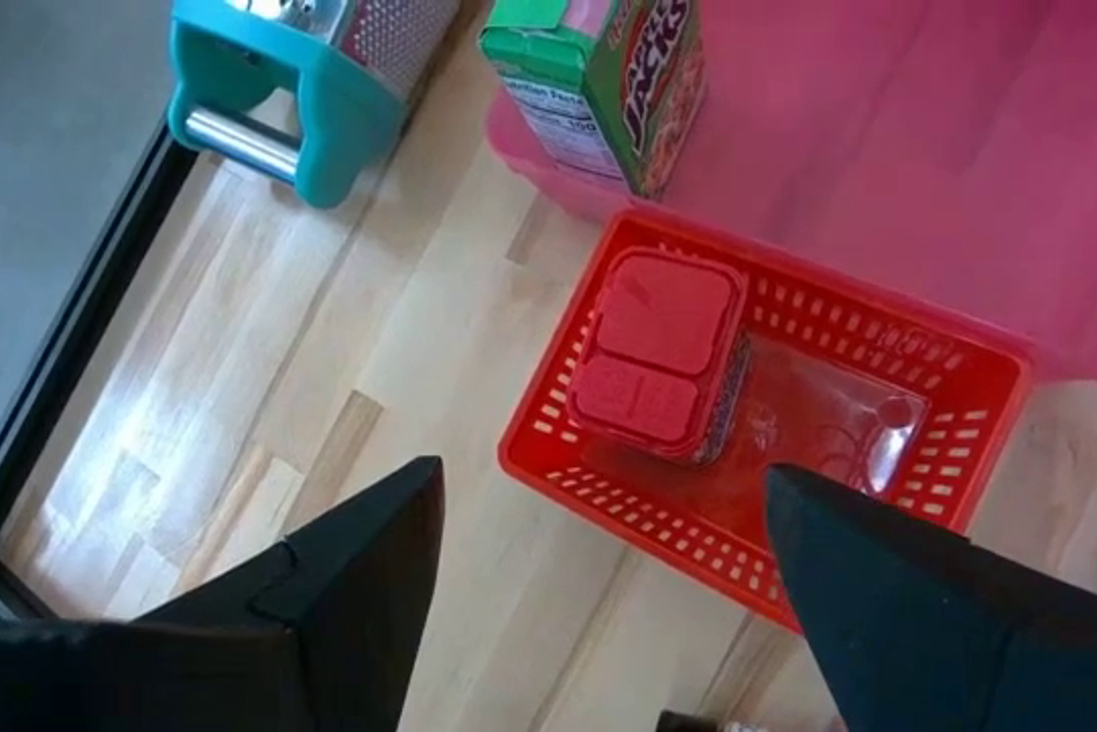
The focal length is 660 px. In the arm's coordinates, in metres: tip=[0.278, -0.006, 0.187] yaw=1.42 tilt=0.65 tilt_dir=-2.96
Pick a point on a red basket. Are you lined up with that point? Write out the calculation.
Red basket: at (683, 509)
Spot straight below the gripper: (671, 521)
Gap right in the image ≈ 0.003 m
Gap up in the image ≈ 0.006 m
Image right, in the arm's axes = (cos(yaw), sin(yaw)) = (cos(1.42), sin(1.42)) = (0.150, 0.989)
Image up, in the arm's axes = (-sin(yaw), cos(yaw)) = (-0.989, 0.150)
Move = gap right × image right + gap up × image up = 0.003 × (0.150, 0.989) + 0.006 × (-0.989, 0.150) = (-0.005, 0.004) m
Goal = tip + move = (0.278, -0.006) + (-0.005, 0.004) = (0.273, -0.002) m
Length of the move = √((-0.005)² + 0.004²) = 0.006 m
Lined up (within 0.02 m)? 0.006 < 0.02, so yes
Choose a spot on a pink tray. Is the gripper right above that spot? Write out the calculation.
Pink tray: at (939, 141)
Spot straight below the gripper: (671, 521)
Gap right in the image ≈ 0.121 m
Gap up in the image ≈ 0.158 m
Image right, in the arm's axes = (cos(yaw), sin(yaw)) = (cos(1.42), sin(1.42)) = (0.150, 0.989)
Image up, in the arm's axes = (-sin(yaw), cos(yaw)) = (-0.989, 0.150)
Move = gap right × image right + gap up × image up = 0.121 × (0.150, 0.989) + 0.158 × (-0.989, 0.150) = (-0.138, 0.143) m
Goal = tip + move = (0.278, -0.006) + (-0.138, 0.143) = (0.140, 0.137) m
Length of the move = √((-0.138)² + 0.143²) = 0.199 m
Lined up (within 0.02 m)? 0.199 ≥ 0.02, so no
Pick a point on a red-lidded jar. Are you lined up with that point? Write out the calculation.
Red-lidded jar: at (665, 348)
Spot straight below the gripper: (671, 521)
Gap right in the image ≈ 0.004 m
Gap up in the image ≈ 0.052 m
Image right, in the arm's axes = (cos(yaw), sin(yaw)) = (cos(1.42), sin(1.42)) = (0.150, 0.989)
Image up, in the arm's axes = (-sin(yaw), cos(yaw)) = (-0.989, 0.150)
Move = gap right × image right + gap up × image up = 0.004 × (0.150, 0.989) + 0.052 × (-0.989, 0.150) = (-0.051, 0.012) m
Goal = tip + move = (0.278, -0.006) + (-0.051, 0.012) = (0.227, 0.006) m
Length of the move = √((-0.051)² + 0.012²) = 0.052 m
Lined up (within 0.02 m)? 0.052 ≥ 0.02, so no
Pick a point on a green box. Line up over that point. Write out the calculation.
Green box: at (602, 78)
Spot straight below the gripper: (671, 521)
Gap right in the image ≈ -0.010 m
Gap up in the image ≈ 0.142 m
Image right, in the arm's axes = (cos(yaw), sin(yaw)) = (cos(1.42), sin(1.42)) = (0.150, 0.989)
Image up, in the arm's axes = (-sin(yaw), cos(yaw)) = (-0.989, 0.150)
Move = gap right × image right + gap up × image up = -0.010 × (0.150, 0.989) + 0.142 × (-0.989, 0.150) = (-0.142, 0.011) m
Goal = tip + move = (0.278, -0.006) + (-0.142, 0.011) = (0.136, 0.005) m
Length of the move = √((-0.142)² + 0.011²) = 0.142 m
Lined up before moving (within 0.02 m)? 0.142 ≥ 0.02, so no
